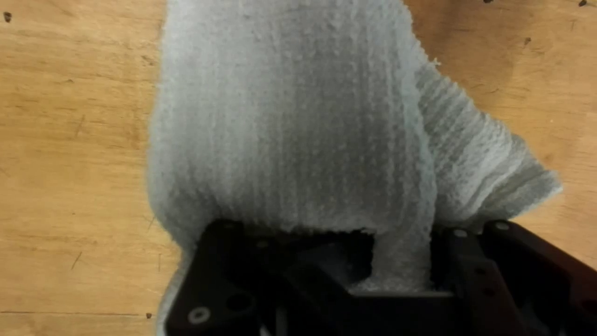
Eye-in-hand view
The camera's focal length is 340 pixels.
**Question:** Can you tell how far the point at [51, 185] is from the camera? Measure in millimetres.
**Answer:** 251

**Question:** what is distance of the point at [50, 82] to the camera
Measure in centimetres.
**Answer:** 22.7

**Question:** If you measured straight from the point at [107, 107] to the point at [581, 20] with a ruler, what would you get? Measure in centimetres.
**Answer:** 35.8

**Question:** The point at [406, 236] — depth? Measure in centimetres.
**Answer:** 12.9

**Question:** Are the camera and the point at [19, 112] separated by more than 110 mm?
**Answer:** Yes

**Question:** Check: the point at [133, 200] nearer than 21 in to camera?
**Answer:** Yes

